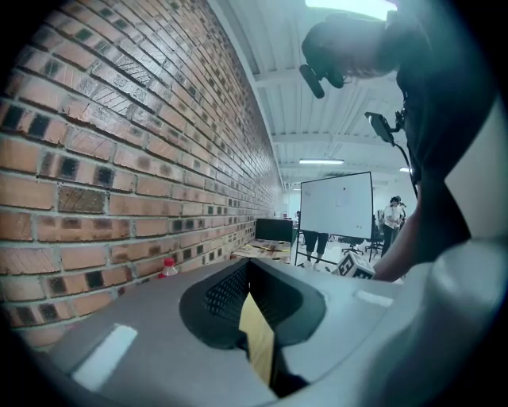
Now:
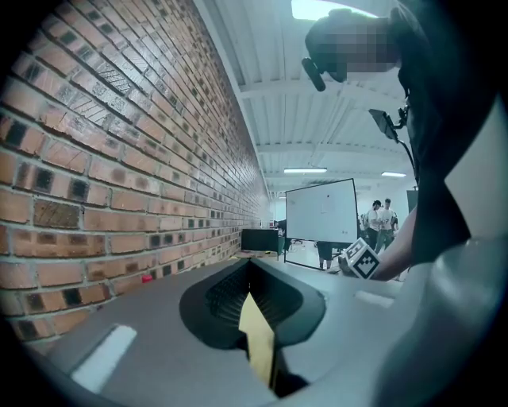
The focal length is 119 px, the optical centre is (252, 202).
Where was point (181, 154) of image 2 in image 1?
[201, 143]
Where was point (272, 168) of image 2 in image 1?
[287, 159]
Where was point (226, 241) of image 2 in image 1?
[242, 229]
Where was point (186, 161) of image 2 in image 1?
[206, 150]
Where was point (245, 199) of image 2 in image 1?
[260, 189]
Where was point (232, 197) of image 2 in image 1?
[248, 186]
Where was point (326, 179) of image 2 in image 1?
[343, 171]
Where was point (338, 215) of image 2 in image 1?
[353, 208]
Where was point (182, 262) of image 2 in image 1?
[201, 247]
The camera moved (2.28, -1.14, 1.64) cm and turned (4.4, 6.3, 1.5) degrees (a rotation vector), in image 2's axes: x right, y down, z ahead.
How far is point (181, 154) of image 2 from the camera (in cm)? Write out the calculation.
In image 1: (201, 143)
Lens distortion: too large to triangulate
Depth ≈ 45.8 cm
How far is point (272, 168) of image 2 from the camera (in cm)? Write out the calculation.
In image 1: (287, 159)
Lens distortion: small
Without the rotation = (287, 159) rotated by (-4.4, -6.3, -1.5) degrees = (272, 169)
Disparity in y = 169 − 168 = 1 px, too small to triangulate
Depth ≈ 364.2 cm
